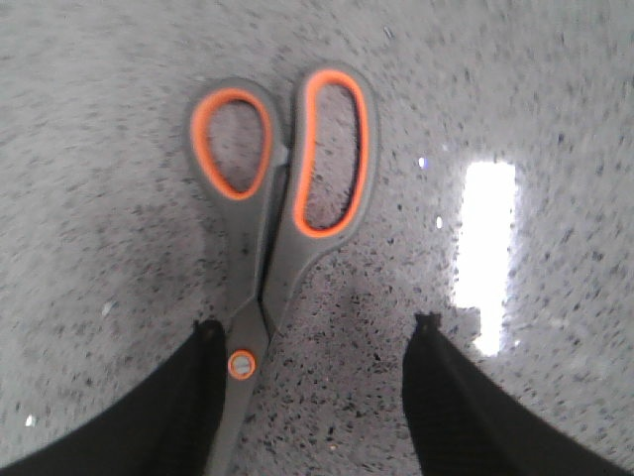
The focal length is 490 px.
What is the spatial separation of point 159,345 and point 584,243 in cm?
17.2

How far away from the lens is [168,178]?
20.3 cm

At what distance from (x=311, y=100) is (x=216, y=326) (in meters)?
0.11

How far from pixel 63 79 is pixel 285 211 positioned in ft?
0.37

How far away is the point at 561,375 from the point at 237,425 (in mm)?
125

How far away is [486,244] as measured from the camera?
7.48 inches

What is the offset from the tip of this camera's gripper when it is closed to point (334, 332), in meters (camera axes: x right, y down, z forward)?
(0.007, 0.013, 0.079)

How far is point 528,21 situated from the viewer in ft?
0.63

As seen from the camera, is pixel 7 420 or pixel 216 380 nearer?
pixel 216 380

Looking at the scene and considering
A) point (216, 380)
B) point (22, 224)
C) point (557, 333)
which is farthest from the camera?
point (22, 224)

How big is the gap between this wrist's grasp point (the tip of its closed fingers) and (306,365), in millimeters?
83

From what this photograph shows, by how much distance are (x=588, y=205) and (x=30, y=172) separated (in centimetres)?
22.5

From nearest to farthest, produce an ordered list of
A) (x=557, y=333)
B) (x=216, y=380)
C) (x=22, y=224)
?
1. (x=216, y=380)
2. (x=557, y=333)
3. (x=22, y=224)

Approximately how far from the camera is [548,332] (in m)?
0.19

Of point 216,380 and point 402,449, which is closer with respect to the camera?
point 216,380

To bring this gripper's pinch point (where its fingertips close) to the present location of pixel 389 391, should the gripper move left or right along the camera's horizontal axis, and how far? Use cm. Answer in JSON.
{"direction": "right", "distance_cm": 2.9}

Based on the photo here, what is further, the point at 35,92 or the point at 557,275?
the point at 35,92

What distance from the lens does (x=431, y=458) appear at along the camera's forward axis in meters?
0.10

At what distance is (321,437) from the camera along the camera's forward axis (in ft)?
0.64

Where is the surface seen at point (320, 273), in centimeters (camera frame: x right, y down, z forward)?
(0.1, 2.2, 19.7)

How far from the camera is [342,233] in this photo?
185 mm

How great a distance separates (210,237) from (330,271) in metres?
0.05

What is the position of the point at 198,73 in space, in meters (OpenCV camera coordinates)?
(-0.049, -0.060, 0.203)

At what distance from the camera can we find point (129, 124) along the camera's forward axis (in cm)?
20.5

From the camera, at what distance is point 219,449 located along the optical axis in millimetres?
190

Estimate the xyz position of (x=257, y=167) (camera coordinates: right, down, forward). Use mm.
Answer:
(-25, -21, 201)

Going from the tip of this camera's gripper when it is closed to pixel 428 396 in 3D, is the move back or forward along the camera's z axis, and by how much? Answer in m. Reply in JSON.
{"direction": "back", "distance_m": 0.020}
